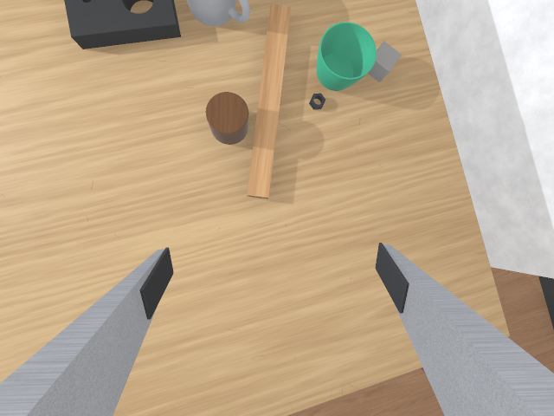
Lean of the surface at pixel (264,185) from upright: 90°
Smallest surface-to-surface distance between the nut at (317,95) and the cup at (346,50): 1.3cm
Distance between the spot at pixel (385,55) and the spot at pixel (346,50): 5.4cm
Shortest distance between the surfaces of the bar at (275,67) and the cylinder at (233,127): 1.0cm
